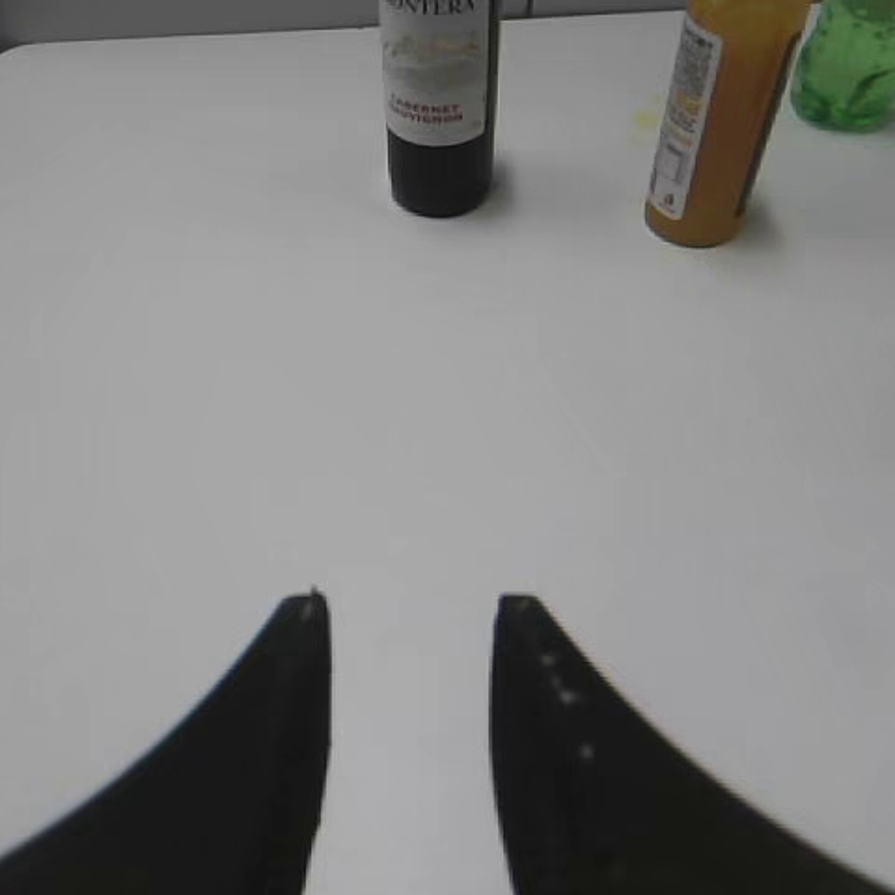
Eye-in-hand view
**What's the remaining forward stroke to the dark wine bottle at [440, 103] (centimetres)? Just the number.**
38.7

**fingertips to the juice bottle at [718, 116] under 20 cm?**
no

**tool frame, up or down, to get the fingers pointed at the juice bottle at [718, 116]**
up

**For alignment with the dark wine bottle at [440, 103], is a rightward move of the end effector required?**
yes

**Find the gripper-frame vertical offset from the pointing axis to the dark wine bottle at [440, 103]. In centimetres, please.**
up: 6.0

